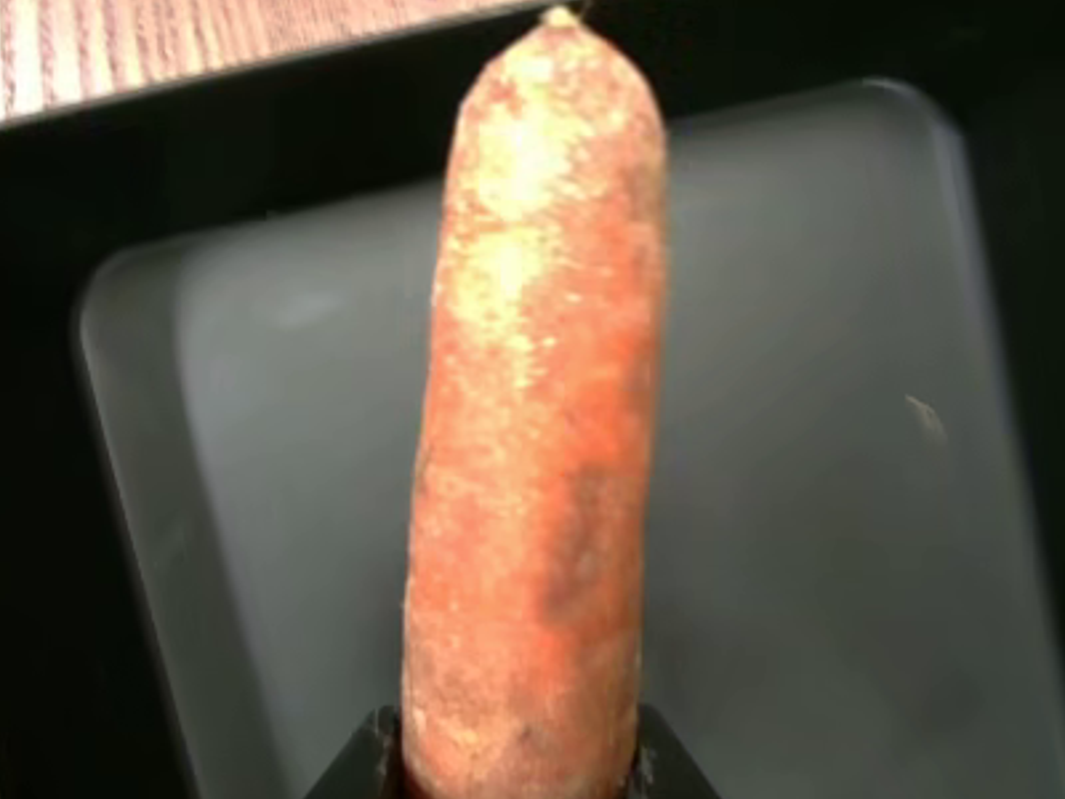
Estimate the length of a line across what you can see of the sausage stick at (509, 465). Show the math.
Actual size ≈ 2.1 cm
Edge pixels: (417, 460), (648, 475)
Size in pixels = √((648 - 417)² + (475 - 460)²) = 231 px
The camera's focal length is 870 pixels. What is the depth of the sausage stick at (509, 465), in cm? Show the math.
Depth = focal length × actual size / size in pixels = 870 × 2.1 / 231 = 7.9 cm
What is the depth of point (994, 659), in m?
0.173
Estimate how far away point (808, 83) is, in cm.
16.4
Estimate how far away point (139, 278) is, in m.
0.162
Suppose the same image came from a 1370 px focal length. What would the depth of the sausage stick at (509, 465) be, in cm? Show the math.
Depth = focal length × actual size / size in pixels = 1370 × 2.1 / 231 = 12.5 cm
